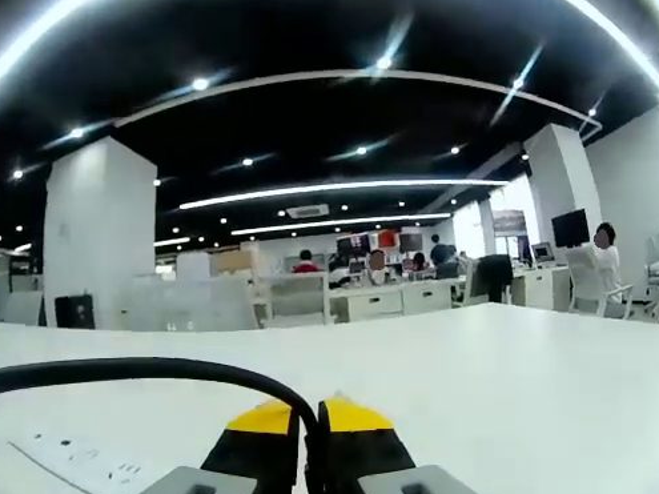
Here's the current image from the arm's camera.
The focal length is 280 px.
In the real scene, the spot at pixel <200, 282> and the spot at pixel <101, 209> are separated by 206 centimeters, point to point.
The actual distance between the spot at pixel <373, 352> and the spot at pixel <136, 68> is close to 303 centimeters.
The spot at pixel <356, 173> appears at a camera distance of 502 centimeters.
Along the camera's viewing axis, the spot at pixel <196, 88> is 197 centimeters out.
